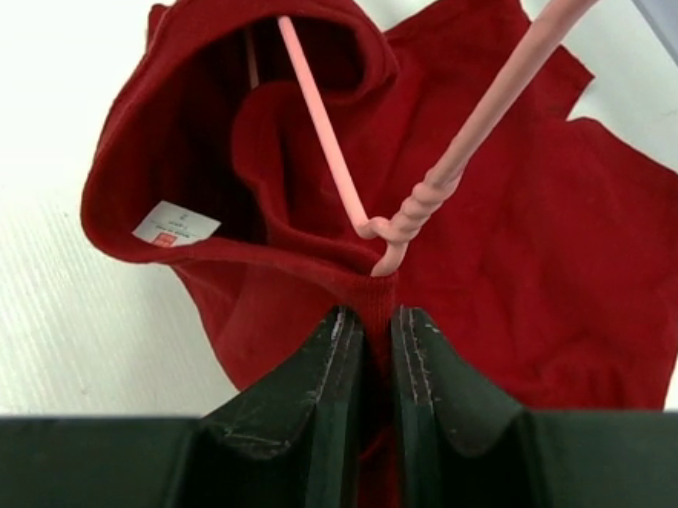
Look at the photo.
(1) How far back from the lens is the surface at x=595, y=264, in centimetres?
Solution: 42.1
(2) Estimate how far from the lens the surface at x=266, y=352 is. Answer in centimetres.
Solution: 18.0
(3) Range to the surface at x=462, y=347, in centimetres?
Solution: 37.3
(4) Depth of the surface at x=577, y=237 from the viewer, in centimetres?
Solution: 42.3
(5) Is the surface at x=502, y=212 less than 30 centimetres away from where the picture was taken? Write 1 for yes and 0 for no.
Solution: 0
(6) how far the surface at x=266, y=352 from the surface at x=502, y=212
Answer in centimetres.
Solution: 26.4
